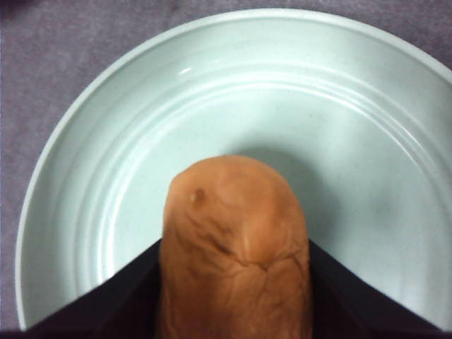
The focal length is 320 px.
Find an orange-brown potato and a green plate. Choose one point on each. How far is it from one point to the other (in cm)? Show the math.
Orange-brown potato: at (234, 253), depth ≈ 8.1 cm
Green plate: at (320, 95), depth ≈ 13.0 cm
Offset in the image plane ≈ 6.3 cm
Depth offset = 13.0 - 8.1 = 4.9 cm
Straight-line distance = sqrt(offset in the image plane^2 + depth offset^2) = sqrt(6.3^2 + 4.9^2) = 8.0 cm
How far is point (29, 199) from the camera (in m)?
0.14
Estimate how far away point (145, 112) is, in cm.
14.3
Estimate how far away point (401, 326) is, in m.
0.06
